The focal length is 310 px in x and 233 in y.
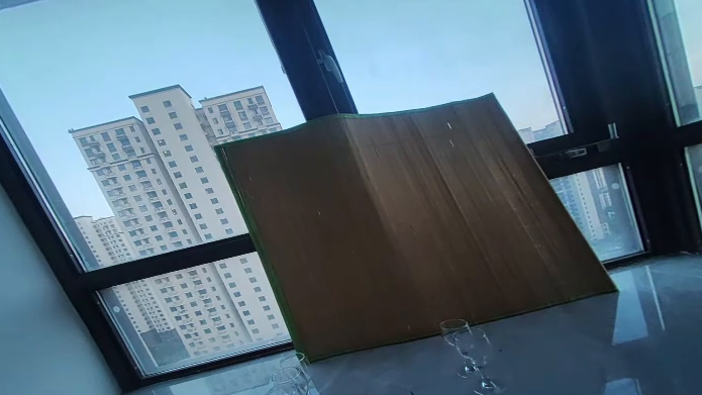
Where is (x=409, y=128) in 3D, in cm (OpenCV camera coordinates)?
(16.3, -24.5, 98.7)

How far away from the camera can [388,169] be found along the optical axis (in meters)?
0.916

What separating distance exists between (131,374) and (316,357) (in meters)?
0.649

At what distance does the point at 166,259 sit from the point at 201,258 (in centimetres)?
10.3

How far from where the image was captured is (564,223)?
892 mm

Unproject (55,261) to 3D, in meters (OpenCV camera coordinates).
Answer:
(-0.858, 0.241, 0.842)

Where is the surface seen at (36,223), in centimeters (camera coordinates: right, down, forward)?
(-88.7, 9.8, 84.9)

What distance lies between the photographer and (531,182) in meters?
0.945

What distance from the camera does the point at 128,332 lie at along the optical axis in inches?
35.24

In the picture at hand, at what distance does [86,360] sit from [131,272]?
0.362 m

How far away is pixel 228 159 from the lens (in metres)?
0.925

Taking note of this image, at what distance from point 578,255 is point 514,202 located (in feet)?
0.830

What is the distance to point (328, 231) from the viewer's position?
0.815 meters

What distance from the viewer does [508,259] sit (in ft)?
2.692

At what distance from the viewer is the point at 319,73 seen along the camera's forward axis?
0.962 m

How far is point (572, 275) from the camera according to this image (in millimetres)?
810

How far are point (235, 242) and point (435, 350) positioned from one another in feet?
2.195

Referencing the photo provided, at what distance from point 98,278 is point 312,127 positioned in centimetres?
86.4
